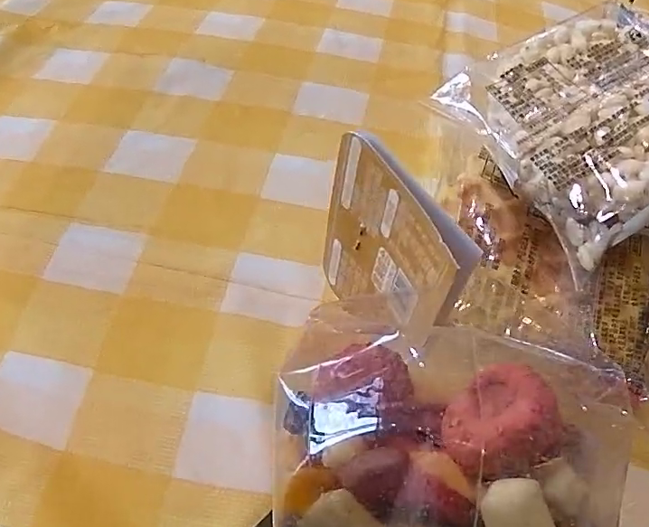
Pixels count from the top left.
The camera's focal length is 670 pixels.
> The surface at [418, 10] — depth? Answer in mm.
368
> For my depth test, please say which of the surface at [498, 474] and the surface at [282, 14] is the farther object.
surface at [282, 14]
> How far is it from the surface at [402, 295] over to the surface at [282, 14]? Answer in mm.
253
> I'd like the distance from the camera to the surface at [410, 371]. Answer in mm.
128
